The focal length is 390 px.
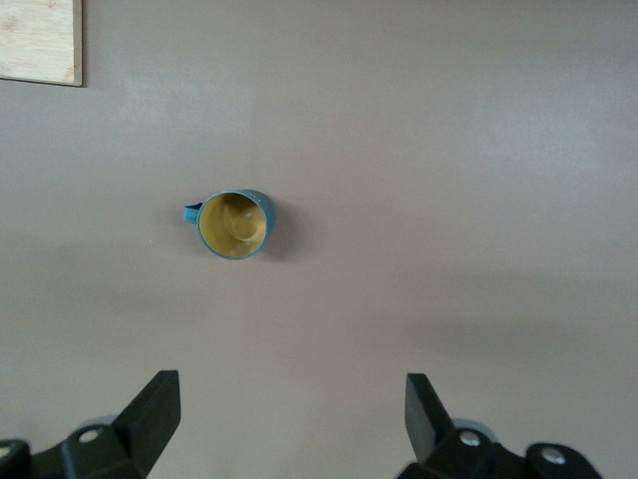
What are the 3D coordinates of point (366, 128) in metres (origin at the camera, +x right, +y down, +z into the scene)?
(0.060, -0.151, 0.515)

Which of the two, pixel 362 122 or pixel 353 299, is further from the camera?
pixel 353 299

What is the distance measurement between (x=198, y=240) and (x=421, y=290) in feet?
1.072

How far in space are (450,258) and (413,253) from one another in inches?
2.07

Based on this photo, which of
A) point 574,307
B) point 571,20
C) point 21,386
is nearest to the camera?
point 571,20

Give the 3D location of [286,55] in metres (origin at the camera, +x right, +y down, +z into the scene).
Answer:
(-0.046, -0.242, 0.502)

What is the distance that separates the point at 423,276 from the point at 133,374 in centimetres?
46.7

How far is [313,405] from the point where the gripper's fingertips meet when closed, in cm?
47.3

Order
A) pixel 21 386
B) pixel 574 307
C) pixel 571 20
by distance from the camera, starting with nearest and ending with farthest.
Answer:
pixel 571 20 → pixel 574 307 → pixel 21 386

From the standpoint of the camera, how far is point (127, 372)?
0.595 m

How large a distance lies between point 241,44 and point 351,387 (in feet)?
1.674

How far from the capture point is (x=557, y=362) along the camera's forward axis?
0.567m

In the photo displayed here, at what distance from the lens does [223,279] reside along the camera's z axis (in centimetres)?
56.2

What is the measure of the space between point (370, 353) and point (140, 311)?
1.150 feet

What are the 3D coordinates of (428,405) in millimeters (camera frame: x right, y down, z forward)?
(34, 52, 122)

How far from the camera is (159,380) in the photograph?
139 mm

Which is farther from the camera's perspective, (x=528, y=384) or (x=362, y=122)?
(x=528, y=384)

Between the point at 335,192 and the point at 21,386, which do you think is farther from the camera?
the point at 21,386

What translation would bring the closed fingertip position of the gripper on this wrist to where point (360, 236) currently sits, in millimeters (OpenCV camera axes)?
(65, -67, 379)

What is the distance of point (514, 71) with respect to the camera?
1.625 feet

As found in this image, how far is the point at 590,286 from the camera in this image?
544mm

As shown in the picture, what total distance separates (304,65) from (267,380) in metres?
0.456

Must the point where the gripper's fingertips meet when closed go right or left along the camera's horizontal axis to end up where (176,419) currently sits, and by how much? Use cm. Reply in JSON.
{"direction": "left", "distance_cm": 4.7}

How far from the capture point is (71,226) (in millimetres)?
555

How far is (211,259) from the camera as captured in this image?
0.557 m

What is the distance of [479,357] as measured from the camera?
1.870 ft

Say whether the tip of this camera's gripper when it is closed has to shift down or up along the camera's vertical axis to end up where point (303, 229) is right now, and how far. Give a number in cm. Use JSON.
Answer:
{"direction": "up", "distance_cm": 7.7}
